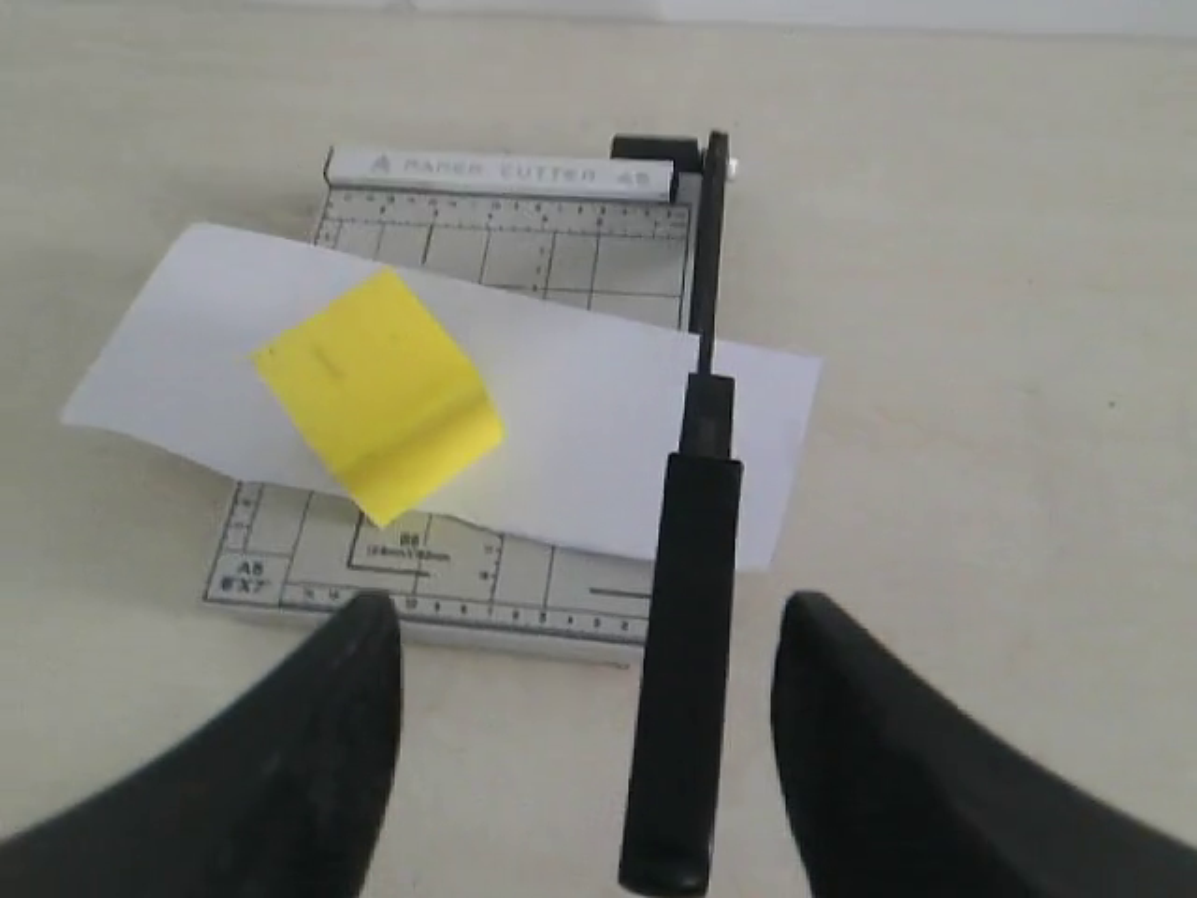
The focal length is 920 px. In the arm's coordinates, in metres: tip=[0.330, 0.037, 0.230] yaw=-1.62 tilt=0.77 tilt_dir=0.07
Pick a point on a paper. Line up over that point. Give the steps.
Paper: pixel (380, 391)
Spot straight below the gripper: (625, 722)
Gap right in the image ≈ -0.090 m
Gap up in the image ≈ 0.119 m
Image right, in the arm's axes = (cos(yaw), sin(yaw)) = (cos(-1.62), sin(-1.62)) = (-0.049, -0.999)
Image up, in the arm's axes = (-sin(yaw), cos(yaw)) = (0.999, -0.049)
Move = gap right * image right + gap up * image up = -0.090 * (-0.049, -0.999) + 0.119 * (0.999, -0.049) = (0.123, 0.084) m
Target = tip + move = (0.330, 0.037) + (0.123, 0.084) = (0.453, 0.121) m
Distance to move = sqrt(0.123^2 + 0.084^2) = 0.149 m
Lined up before the move (within 0.02 m)? 0.149 >= 0.02, so no
